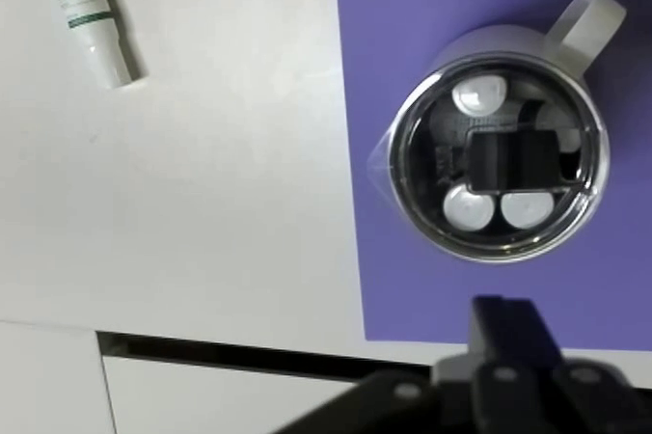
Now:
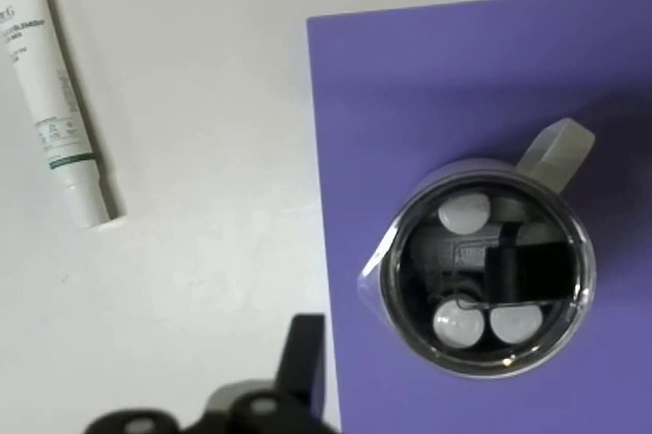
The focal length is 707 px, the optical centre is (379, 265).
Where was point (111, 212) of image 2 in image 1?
[132, 73]
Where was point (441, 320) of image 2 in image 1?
[451, 203]
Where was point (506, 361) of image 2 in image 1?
[514, 246]
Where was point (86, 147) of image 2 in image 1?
[103, 4]
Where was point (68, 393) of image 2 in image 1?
[105, 247]
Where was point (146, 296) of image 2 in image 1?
[172, 158]
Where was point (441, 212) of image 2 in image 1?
[455, 94]
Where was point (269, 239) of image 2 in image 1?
[290, 105]
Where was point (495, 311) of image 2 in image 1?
[506, 196]
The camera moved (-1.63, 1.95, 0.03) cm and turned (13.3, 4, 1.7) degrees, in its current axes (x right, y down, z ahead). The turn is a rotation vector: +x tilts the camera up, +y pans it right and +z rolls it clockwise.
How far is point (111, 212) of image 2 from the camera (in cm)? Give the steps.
Same point in image 1: (132, 73)
Lens distortion: small
With the camera's turn undone = (132, 73) rotated by (-13.3, -4, -1.7) degrees = (81, 247)
Parallax in y = 247 − 212 = 35 px
Pixels from centre = 247 − 265 = -18 px
Depth = (focal length × move down − pixels from centre × move ahead) / parallax = (707 × 1.95 − (-18) × 0.03) / 35 = (1378.65 − (-0.54)) / 35 = 1379.19 / 35 = 39.4 cm
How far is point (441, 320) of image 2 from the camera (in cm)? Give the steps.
Same point in image 1: (451, 203)
Lens distortion: small
With the camera's turn undone = (451, 203) rotated by (-13.3, -4, -1.7) degrees = (402, 367)
Parallax in y = 367 − 320 = 47 px
Pixels from centre = 367 − 265 = 102 px
Depth = (focal length × move down − pixels from centre × move ahead) / parallax = (707 × 1.95 − 102 × 0.03) / 47 = (1378.65 − 3.06) / 47 = 1375.59 / 47 = 29.3 cm
